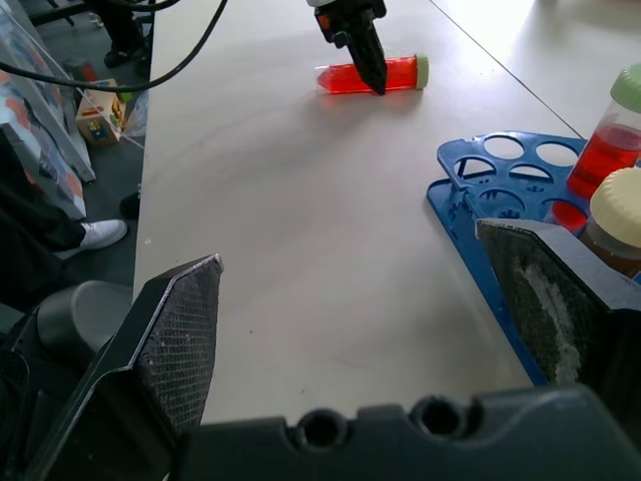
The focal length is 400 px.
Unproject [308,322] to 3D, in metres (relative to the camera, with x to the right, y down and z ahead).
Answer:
(-0.004, 0.050, 0.245)

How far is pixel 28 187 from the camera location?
45.38 inches

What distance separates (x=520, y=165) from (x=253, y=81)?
0.289m

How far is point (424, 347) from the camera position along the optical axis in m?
0.235

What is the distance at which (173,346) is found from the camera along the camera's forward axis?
0.070 metres

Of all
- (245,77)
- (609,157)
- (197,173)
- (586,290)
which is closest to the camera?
(586,290)

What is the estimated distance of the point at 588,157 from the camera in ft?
0.756

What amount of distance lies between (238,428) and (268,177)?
29.2 centimetres

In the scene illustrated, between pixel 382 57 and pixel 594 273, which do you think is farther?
pixel 382 57

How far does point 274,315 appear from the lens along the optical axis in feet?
0.814

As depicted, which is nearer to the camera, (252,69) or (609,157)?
(609,157)

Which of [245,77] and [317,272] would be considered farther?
[245,77]

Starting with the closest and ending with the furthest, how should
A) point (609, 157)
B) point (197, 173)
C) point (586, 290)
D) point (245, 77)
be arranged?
1. point (586, 290)
2. point (609, 157)
3. point (197, 173)
4. point (245, 77)

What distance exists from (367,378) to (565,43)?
1.652ft

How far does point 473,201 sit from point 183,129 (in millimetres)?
269

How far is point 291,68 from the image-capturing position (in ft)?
1.472

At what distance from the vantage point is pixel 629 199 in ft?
0.499

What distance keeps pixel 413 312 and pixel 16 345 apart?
353mm

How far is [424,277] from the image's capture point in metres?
0.267

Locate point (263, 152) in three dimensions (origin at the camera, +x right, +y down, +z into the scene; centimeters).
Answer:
(-4.6, -7.8, 35.2)

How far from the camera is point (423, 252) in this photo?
28.0 cm

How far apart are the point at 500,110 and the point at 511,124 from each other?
0.96 inches

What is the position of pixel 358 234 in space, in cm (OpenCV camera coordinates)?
(3.1, -0.4, 29.1)
